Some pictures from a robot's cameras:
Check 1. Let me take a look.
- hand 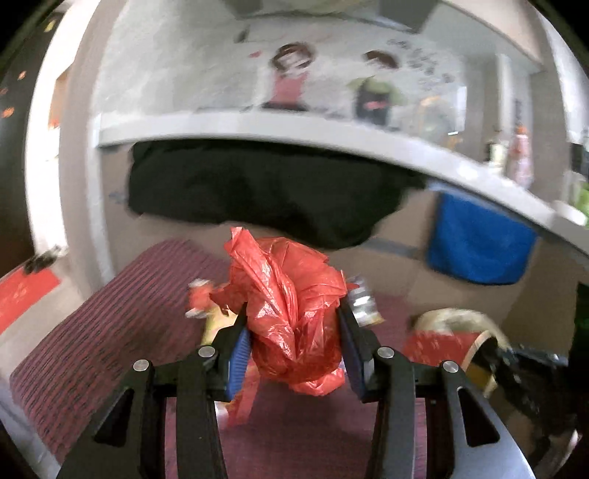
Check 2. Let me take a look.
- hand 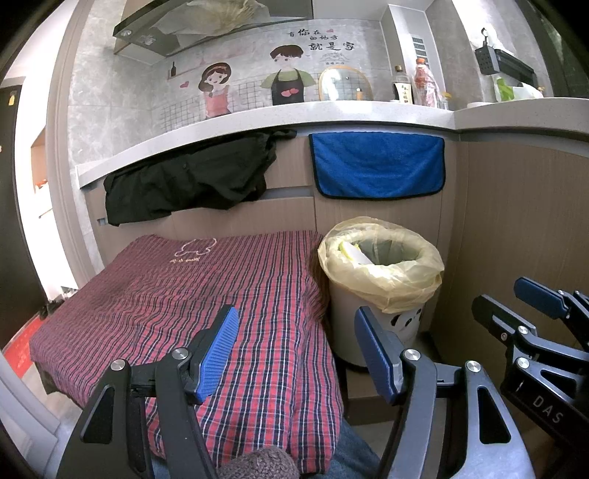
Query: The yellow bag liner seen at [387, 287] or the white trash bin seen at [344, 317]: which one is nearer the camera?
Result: yellow bag liner
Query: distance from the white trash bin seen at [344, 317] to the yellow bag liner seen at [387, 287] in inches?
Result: 5.3
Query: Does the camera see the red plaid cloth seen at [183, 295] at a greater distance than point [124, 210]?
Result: no
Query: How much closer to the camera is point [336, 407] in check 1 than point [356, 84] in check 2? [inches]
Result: 24.2
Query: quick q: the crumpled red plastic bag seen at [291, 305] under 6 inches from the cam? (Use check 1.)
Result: yes
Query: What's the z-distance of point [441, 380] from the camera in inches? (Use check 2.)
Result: 2.4
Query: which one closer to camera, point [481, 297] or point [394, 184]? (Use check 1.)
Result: point [394, 184]
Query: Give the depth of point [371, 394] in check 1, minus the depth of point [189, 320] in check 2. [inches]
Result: -9.5
